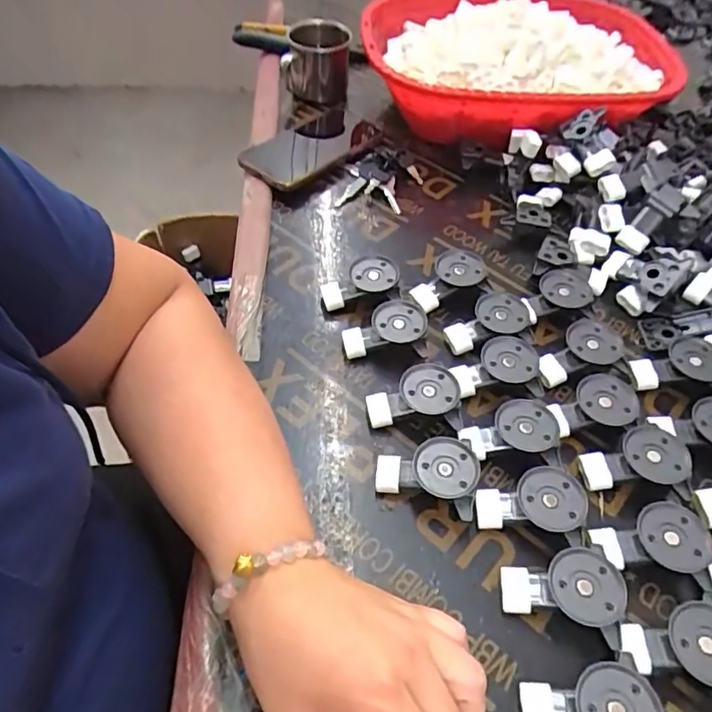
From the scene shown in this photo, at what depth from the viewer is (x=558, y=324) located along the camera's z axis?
477 mm

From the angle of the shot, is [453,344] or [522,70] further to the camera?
[522,70]

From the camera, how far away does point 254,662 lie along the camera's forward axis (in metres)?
0.271

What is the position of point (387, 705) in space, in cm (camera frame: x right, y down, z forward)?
(1.4, 15.0, 24.1)

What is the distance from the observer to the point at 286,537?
11.84 inches

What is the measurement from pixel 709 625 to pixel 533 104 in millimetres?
473

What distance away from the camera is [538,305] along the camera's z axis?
1.579ft

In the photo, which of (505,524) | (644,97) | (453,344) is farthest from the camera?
(644,97)

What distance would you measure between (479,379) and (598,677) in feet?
0.662

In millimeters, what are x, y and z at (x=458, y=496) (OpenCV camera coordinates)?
(66, 90, 361)

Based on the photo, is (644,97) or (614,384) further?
(644,97)

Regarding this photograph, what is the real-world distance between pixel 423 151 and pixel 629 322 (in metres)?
0.297

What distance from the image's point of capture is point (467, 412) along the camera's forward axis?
16.82 inches

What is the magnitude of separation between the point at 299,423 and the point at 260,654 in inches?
6.79

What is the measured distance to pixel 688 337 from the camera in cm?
45.8

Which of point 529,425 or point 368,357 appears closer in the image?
point 529,425

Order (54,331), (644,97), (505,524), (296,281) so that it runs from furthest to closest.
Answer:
(644,97) → (296,281) → (505,524) → (54,331)

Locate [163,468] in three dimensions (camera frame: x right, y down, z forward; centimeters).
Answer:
(-11.3, 6.6, 32.8)

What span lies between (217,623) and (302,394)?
169 mm

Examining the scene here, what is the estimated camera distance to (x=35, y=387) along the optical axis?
274 mm

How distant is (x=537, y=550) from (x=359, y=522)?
0.384ft

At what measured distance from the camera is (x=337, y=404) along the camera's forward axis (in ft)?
1.401

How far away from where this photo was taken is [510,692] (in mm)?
313
